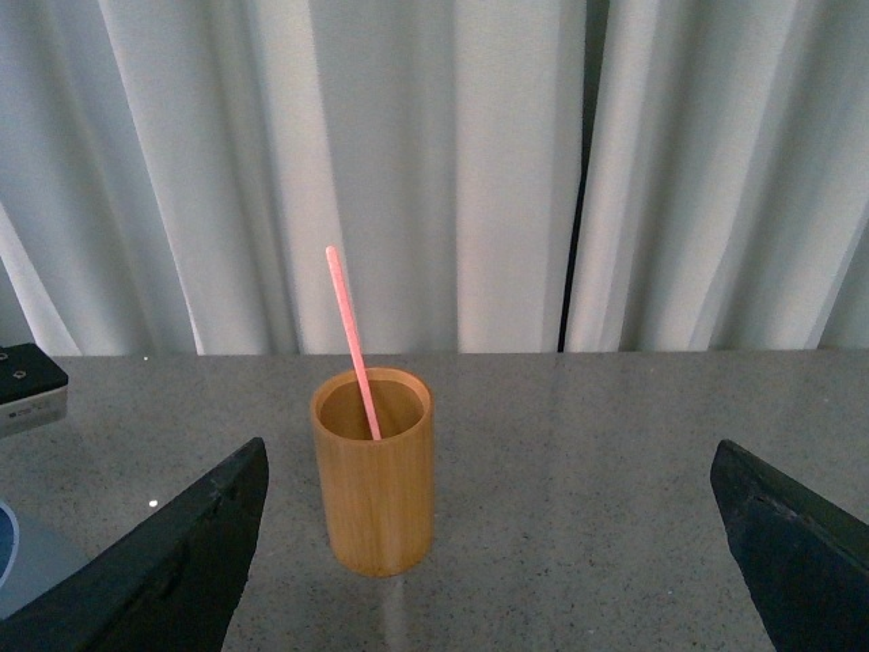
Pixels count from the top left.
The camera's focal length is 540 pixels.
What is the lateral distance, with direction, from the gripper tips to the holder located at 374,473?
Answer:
About 1.8 in to the left.
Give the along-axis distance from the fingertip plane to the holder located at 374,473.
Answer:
6.7 in along the approach axis.
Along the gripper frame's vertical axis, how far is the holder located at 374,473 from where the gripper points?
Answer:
You'd move 6.8 in down.
